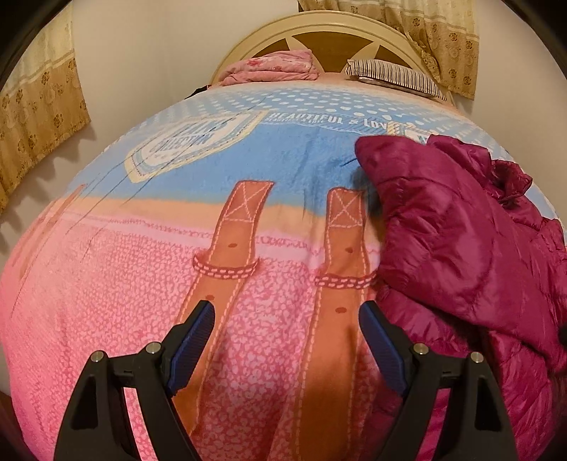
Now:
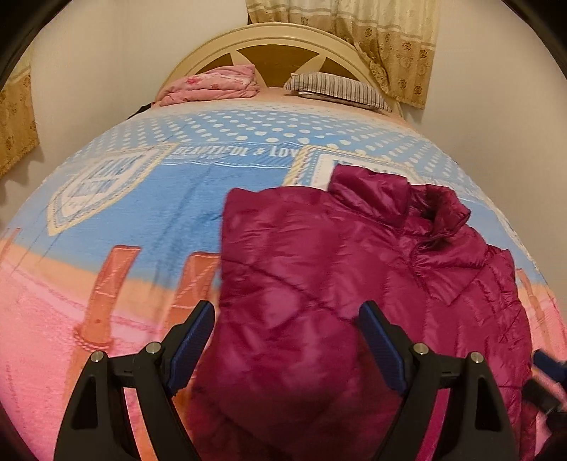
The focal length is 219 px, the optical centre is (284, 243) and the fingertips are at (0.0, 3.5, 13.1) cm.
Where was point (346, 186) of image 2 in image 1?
[442, 151]
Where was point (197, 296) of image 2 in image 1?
[354, 217]
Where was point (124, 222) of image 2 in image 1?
[243, 163]
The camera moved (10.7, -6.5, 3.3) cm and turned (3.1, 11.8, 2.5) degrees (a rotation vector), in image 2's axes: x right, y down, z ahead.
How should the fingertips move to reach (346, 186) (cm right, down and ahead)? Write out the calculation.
In image 1: (442, 151)
Lens distortion: too large to triangulate
Estimated depth ≈ 27.7 cm
Right of the camera ≈ 8.2 cm
Down from the camera ≈ -7.6 cm
Offset = (right, down, depth) − fingertips = (8.2, -7.6, 27.7) − (0.0, 3.5, 13.1) = (8.2, -11.1, 14.6) cm
Between the fingers? no
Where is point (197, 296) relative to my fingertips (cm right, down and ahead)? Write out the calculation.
In image 1: (354, 217)
Lens distortion: too large to triangulate
Estimated depth ≈ 19.1 cm
Right of the camera ≈ -8.3 cm
Down from the camera ≈ 5.1 cm
Offset = (right, down, depth) − fingertips = (-8.3, 5.1, 19.1) − (0.0, 3.5, 13.1) = (-8.3, 1.6, 6.0) cm
Between the fingers? no
